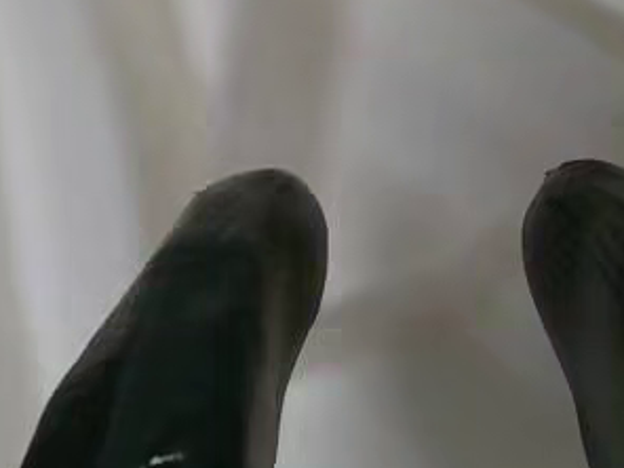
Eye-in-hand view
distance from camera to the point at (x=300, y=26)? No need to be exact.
6 inches
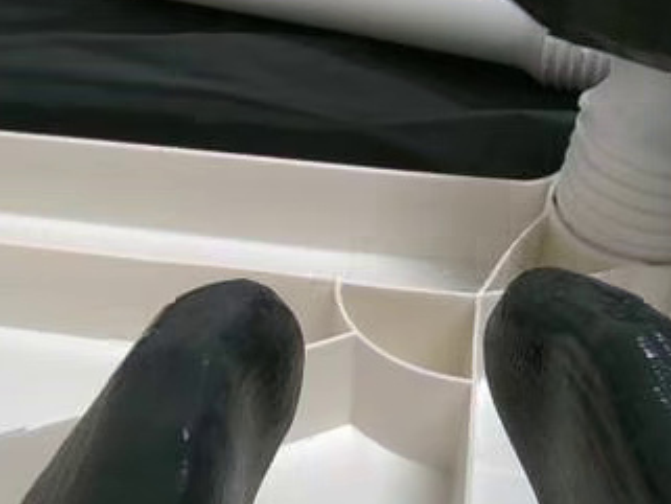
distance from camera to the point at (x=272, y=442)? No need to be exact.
4 inches
